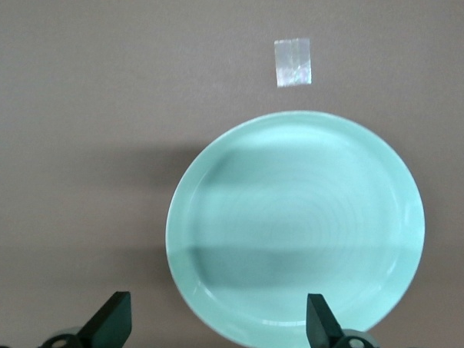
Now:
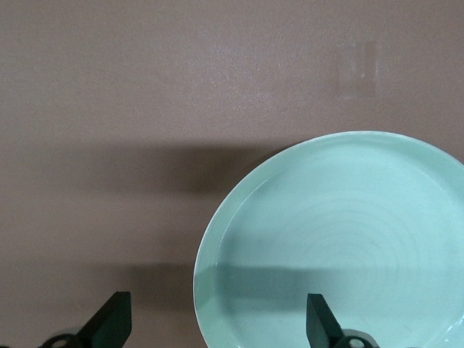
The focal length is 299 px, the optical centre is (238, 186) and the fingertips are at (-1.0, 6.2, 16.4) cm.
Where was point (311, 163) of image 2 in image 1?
[257, 142]
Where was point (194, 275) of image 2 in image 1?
[167, 254]
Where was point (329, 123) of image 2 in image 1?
[274, 107]
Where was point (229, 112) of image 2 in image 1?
[191, 100]
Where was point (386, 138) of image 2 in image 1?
[316, 117]
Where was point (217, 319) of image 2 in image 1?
[195, 290]
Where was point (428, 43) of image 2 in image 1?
[350, 38]
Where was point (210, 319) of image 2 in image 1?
[189, 289]
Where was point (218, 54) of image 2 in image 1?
[179, 54]
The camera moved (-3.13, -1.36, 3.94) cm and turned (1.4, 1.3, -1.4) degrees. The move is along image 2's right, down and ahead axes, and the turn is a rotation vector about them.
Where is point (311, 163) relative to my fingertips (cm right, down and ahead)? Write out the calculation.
In image 1: (257, 142)
Lens distortion: small
Corrected for the turn = (257, 142) rotated by (-1.4, -1.3, 1.4) degrees = (251, 150)
Disparity in x = 251 - 311 = -60 px
Pixels from centre = 251 - 238 = 13 px
Depth = (focal length · move right - pixels from centre · move ahead) / disparity = (299 · (-3.13) - 13 · 3.94) / (-60) = (-935.87 - 51.22) / (-60) = -987.09 / (-60) = 16.5 cm
Right of the camera = (x - centre x) · depth / focal length = (311 - 238) · 16.5 / 299 = 4.0 cm
Down from the camera = (y - centre y) · depth / focal length = (163 - 186) · 16.5 / 299 = -1.3 cm
Offset = (right, down, depth) - fingertips = (4.0, -1.3, 16.5) - (-1.0, 6.2, 16.4) = (5.0, -7.5, 0.1) cm
If I closed now, would that point be between the fingertips? no
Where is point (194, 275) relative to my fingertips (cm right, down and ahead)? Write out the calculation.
In image 1: (167, 254)
Lens distortion: small
Corrected for the turn = (167, 254) rotated by (-1.4, -1.3, 1.4) degrees = (158, 260)
Disparity in x = 158 - 194 = -36 px
Pixels from centre = 158 - 238 = -80 px
Depth = (focal length · move right - pixels from centre · move ahead) / disparity = (299 · (-3.13) - (-80) · 3.94) / (-36) = (-935.87 - (-315.2)) / (-36) = -620.67 / (-36) = 17.2 cm
Right of the camera = (x - centre x) · depth / focal length = (194 - 238) · 17.2 / 299 = -2.5 cm
Down from the camera = (y - centre y) · depth / focal length = (275 - 186) · 17.2 / 299 = 5.1 cm
Offset = (right, down, depth) - fingertips = (-2.5, 5.1, 17.2) - (-1.0, 6.2, 16.4) = (-1.5, -1.1, 0.8) cm
If I closed now, would that point be between the fingertips? maybe
